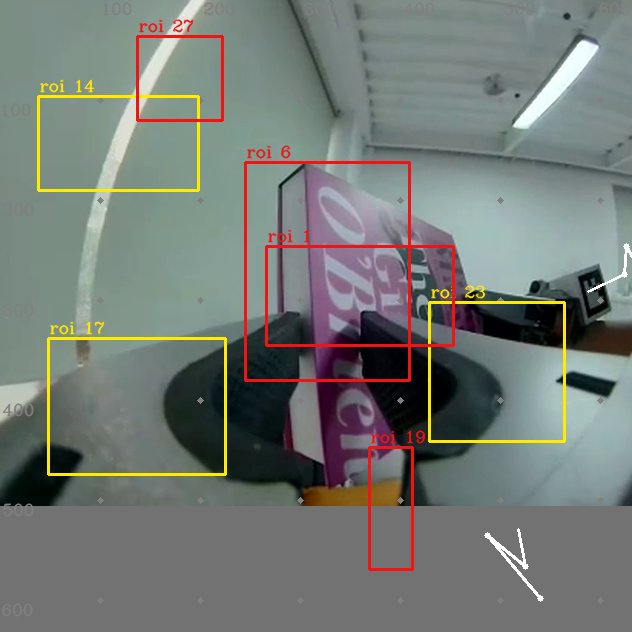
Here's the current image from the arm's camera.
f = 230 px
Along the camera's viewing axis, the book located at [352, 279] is 5 inches out.
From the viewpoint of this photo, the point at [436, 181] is 107 inches away.
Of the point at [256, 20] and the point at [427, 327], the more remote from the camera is the point at [256, 20].
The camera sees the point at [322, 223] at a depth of 5 inches.
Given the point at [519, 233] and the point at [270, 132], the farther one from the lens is the point at [519, 233].
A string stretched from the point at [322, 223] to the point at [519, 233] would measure 136 inches.
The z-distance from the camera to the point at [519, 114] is 55 inches.
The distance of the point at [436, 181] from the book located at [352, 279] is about 126 inches.
